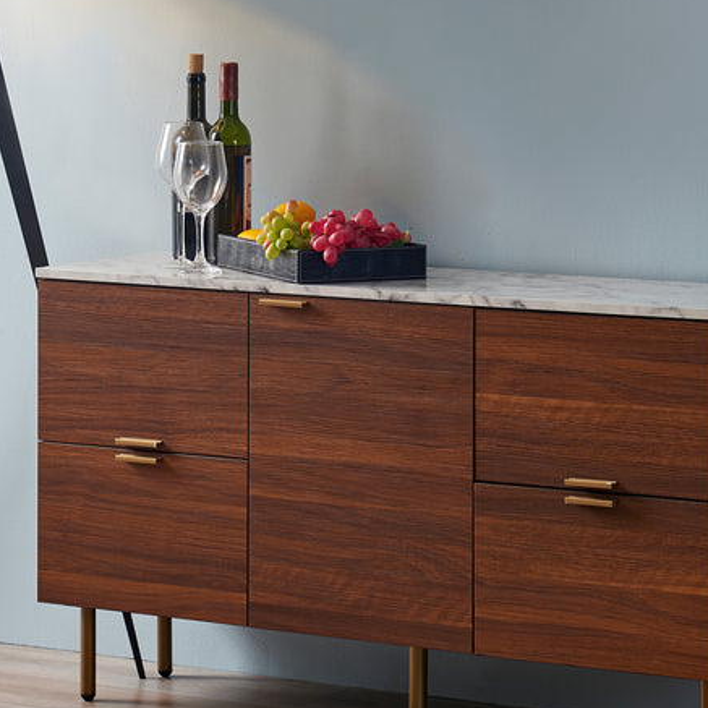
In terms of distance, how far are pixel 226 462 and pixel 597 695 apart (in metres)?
0.79

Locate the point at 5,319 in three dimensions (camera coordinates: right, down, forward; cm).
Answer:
(-70, -7, 673)

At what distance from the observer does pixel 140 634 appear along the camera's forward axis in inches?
259

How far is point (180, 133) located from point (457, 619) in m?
1.06

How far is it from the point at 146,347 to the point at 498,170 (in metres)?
0.71

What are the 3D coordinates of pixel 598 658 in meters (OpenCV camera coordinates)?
(0.38, 0.48, 5.22)

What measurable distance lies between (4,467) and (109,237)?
56 centimetres

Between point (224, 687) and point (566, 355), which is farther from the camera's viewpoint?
point (224, 687)

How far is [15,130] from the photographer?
6355mm

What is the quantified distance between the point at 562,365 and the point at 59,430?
1.13 meters

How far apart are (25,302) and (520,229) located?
4.08 feet

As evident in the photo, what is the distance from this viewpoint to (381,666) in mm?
6174

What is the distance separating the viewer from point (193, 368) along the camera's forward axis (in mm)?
5707

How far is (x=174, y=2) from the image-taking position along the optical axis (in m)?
6.37

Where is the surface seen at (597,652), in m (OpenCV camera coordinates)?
(0.38, 0.47, 5.22)

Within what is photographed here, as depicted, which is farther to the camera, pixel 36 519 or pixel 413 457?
pixel 36 519

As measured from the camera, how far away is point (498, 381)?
528 centimetres

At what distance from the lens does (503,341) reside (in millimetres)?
5259

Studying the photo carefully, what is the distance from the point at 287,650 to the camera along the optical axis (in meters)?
6.32

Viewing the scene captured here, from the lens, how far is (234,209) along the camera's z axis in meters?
5.97

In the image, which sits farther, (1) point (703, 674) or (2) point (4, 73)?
(2) point (4, 73)
